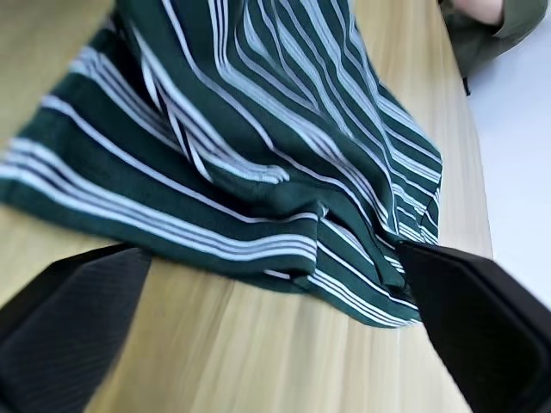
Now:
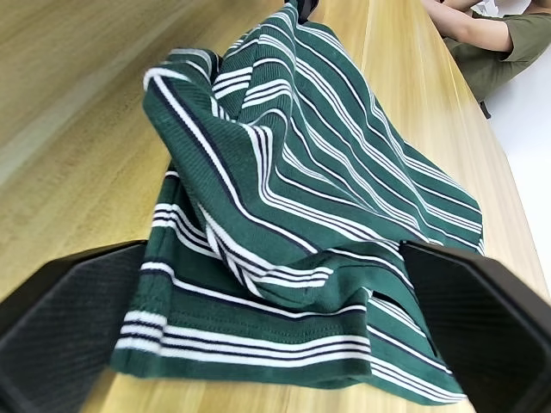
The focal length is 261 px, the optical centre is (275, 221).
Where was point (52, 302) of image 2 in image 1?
on the gripper
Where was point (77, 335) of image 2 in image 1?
on the gripper
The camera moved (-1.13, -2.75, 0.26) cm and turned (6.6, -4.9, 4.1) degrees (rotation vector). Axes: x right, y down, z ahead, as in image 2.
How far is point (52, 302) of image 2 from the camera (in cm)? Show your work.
In image 1: it moves with the camera, so can't triangulate
Depth ~ 5.4 cm
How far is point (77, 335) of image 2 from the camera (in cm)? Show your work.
In image 1: it moves with the camera, so can't triangulate
Depth ~ 6.1 cm
